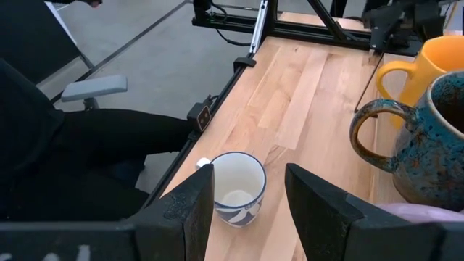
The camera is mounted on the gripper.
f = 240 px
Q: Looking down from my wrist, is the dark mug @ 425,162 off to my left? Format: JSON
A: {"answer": false}
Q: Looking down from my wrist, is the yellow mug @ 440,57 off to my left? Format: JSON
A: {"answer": false}
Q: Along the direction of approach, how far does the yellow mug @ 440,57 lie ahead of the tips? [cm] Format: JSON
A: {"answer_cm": 17.5}
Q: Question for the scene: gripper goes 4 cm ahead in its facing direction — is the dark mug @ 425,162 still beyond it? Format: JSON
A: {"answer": true}
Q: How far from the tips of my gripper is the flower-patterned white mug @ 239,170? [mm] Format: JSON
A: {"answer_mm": 224}
